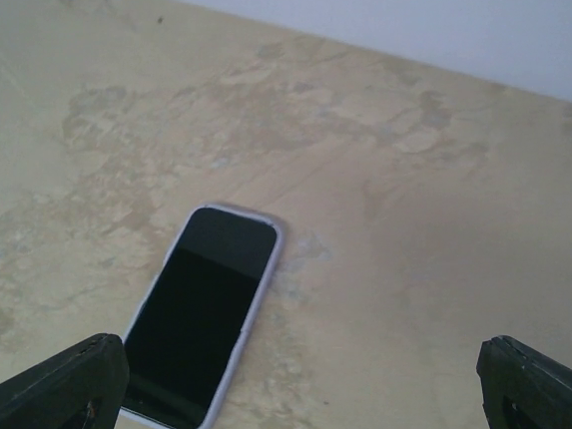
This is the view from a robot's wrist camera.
- From the surface at (76, 8), how far is the surface at (263, 3)?
- 23.1 centimetres or so.
- What depth would a depth sensor at the camera report for the surface at (454, 221)?
- It's 29.4 centimetres away.
- Looking at this photo, what's the depth of the surface at (353, 260)?
- Estimated at 28.4 centimetres.
- Is the surface at (263, 3) farther from the camera than the surface at (466, 427), or is it the other way around?
- The surface at (263, 3), it's more distant.
- Can you tell me whether the surface at (299, 73) or the surface at (409, 426) is closer to the camera?
- The surface at (409, 426) is nearer.
